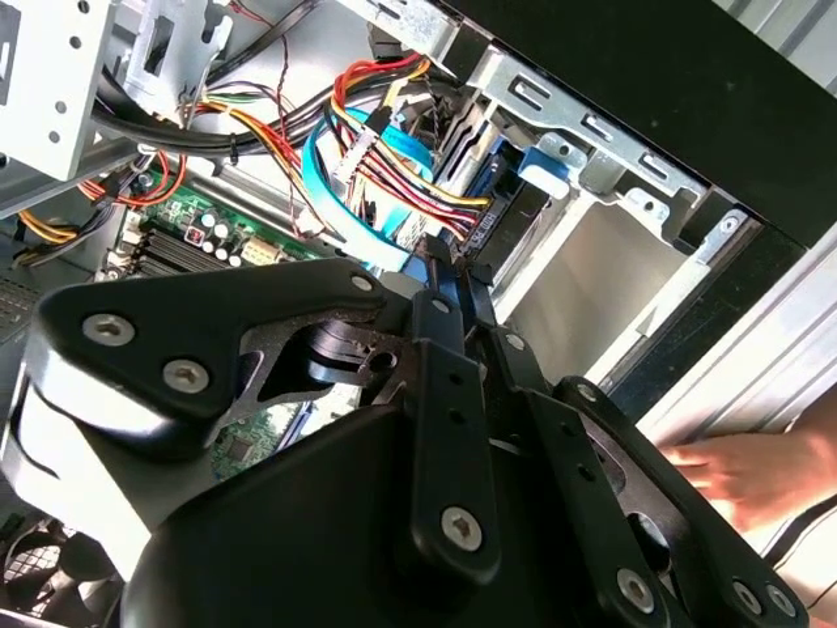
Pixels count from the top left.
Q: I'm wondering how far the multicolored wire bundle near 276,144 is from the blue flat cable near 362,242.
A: Best guess: 125 millimeters.
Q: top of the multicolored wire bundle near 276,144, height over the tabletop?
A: It reaches 75 millimeters.
